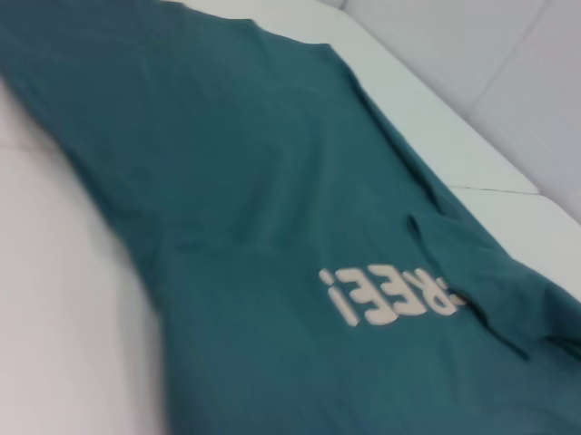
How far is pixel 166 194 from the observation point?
0.397m

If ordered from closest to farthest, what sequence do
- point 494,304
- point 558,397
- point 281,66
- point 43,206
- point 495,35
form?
1. point 43,206
2. point 558,397
3. point 494,304
4. point 281,66
5. point 495,35

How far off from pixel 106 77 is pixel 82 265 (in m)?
0.229

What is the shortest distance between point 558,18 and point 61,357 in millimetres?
895

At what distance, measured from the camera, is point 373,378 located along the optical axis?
0.353m

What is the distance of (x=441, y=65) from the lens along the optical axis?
1.034 m

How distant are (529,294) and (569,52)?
20.57 inches

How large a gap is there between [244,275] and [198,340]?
7.2 centimetres

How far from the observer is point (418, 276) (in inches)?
18.99

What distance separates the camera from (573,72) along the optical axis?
85.6 cm

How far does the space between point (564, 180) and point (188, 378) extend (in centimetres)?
77.2

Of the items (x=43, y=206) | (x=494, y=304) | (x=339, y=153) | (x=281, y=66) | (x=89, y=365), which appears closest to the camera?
(x=89, y=365)

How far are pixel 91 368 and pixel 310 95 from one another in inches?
19.98

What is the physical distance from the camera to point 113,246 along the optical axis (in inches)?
13.27

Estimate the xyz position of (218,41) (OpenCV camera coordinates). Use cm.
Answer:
(-8.2, -22.3, 68.7)

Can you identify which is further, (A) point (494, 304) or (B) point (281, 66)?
(B) point (281, 66)

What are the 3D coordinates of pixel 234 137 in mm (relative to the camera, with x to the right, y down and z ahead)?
(-46, -78, 515)

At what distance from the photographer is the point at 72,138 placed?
39.4cm

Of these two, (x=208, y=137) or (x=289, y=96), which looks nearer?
(x=208, y=137)

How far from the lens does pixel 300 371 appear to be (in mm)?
327

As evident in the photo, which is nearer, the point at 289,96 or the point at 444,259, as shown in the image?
the point at 444,259

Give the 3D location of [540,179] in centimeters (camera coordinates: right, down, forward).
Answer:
(41.2, -6.6, 89.8)

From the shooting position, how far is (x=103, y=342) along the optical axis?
0.927 ft
